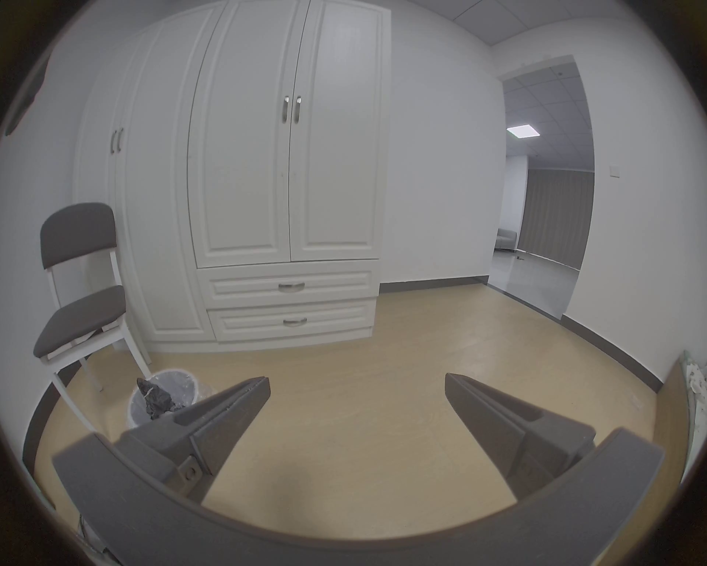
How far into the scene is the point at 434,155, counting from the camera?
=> 1.28 m.
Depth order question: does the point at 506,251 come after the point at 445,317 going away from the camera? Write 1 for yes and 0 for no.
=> 1
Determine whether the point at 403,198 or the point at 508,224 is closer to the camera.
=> The point at 403,198.
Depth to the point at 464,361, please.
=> 0.85 m.
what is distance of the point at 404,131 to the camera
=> 1.15 m.
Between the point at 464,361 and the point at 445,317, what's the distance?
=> 0.45 m.
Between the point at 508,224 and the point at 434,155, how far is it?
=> 5.19 m.
